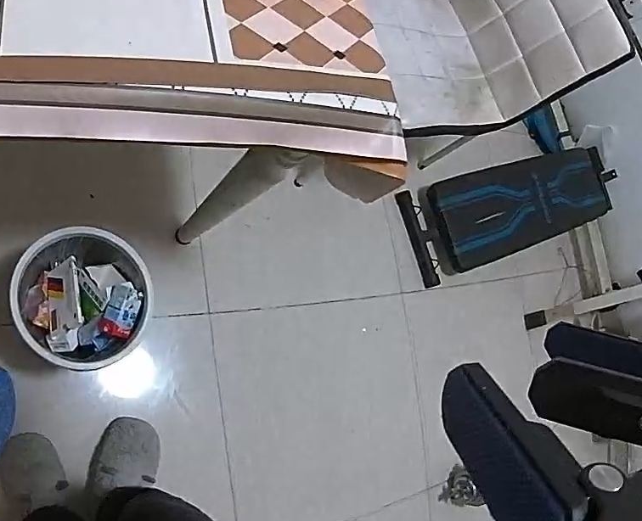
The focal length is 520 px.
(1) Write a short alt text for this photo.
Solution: Downward view of a tiled floor with a full round trash bin, a table edge, a black and blue padded bench and someone's slippered feet.
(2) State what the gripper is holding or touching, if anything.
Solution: The gripper does not appear to be holding or touching anything.
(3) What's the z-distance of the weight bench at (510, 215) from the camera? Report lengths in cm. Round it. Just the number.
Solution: 156
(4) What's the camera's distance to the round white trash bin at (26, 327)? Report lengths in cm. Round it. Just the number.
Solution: 80
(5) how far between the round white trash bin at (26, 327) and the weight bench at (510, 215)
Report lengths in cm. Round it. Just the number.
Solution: 136
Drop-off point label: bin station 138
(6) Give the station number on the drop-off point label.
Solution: The station number is 138.
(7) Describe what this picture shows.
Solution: A pale tiled floor is seen from above, with a round bin full of discarded packaging on the left, a person's feet in grey slippers below it, a table and a quilted pale surface at the top, and a black padded bench with blue markings on the right, above a dark gripper.
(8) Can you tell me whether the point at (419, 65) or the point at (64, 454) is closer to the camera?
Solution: point at (64, 454)
